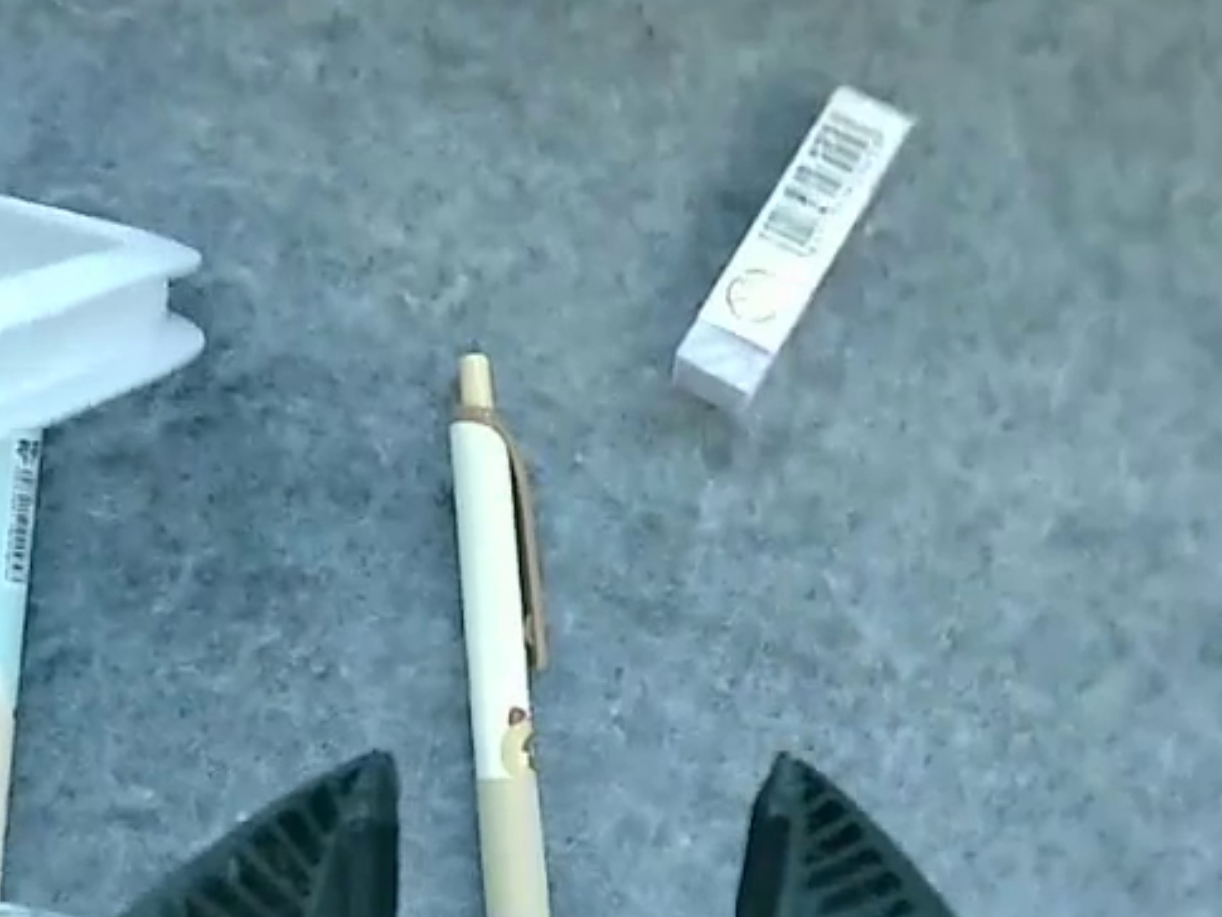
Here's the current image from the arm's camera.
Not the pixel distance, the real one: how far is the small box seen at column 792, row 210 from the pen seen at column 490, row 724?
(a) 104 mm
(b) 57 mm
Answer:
(a)
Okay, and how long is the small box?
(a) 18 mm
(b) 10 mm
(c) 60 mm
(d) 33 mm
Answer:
(c)
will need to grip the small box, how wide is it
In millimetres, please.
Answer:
15 mm
